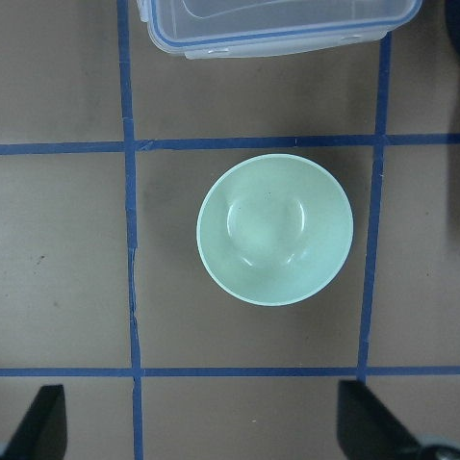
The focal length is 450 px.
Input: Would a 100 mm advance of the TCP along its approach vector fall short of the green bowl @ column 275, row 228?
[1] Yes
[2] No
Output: [1] Yes
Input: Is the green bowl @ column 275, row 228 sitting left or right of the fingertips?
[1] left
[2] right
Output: [2] right
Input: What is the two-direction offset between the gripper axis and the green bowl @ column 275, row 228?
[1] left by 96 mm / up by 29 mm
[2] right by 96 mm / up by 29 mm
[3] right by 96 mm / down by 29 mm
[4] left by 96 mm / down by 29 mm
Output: [2] right by 96 mm / up by 29 mm
